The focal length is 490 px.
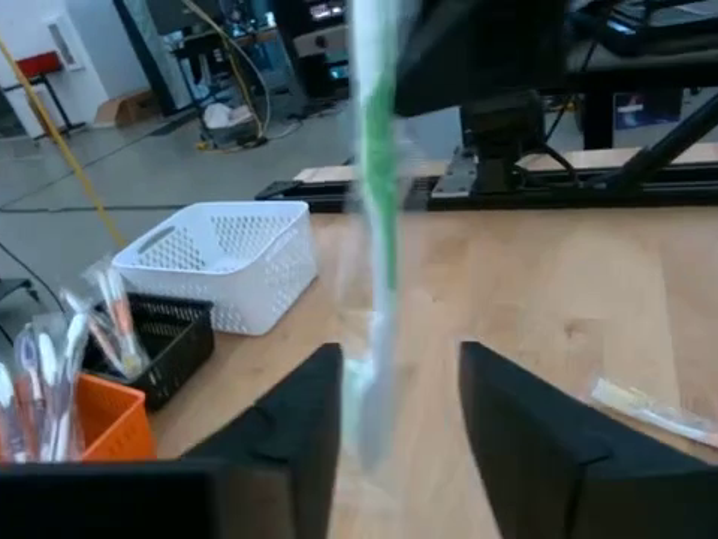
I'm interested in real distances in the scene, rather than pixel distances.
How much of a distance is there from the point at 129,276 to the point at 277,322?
0.16m

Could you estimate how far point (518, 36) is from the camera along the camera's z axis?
0.17m

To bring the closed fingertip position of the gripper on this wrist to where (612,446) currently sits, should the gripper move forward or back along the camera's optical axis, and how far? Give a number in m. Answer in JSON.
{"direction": "back", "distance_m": 0.048}

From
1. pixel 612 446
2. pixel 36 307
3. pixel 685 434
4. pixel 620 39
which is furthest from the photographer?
pixel 36 307

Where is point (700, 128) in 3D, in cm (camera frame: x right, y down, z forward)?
(33.7, -14.0, 47.9)

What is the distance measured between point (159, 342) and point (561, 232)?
0.45m

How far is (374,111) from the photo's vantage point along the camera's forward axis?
13.4cm

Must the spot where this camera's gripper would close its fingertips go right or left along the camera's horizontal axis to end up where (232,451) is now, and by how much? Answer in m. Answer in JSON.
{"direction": "left", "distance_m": 0.025}

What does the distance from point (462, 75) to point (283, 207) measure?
42.2 centimetres

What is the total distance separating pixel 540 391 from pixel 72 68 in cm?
687.3

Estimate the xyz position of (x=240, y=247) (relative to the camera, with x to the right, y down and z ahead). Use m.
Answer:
(-0.152, -0.028, 0.618)

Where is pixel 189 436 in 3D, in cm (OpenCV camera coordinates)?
(-14.1, 13.8, 39.6)

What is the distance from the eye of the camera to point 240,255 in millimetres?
625

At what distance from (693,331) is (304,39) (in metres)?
0.35

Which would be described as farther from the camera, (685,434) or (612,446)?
(685,434)

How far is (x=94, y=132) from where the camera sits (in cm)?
620.9

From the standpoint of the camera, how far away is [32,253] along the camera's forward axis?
331.9cm

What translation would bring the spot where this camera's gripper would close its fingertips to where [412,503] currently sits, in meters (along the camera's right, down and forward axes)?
(0.025, 0.128, 0.195)

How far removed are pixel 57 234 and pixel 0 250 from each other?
1.250ft

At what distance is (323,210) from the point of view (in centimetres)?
72.1

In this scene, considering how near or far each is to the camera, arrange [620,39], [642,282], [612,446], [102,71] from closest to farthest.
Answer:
[612,446], [642,282], [620,39], [102,71]

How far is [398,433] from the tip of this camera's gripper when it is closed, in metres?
0.26

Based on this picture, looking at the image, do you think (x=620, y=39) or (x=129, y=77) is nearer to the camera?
(x=620, y=39)

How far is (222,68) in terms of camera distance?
4.50 meters

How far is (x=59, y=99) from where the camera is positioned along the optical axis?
5.87 metres

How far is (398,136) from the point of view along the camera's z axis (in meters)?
0.14
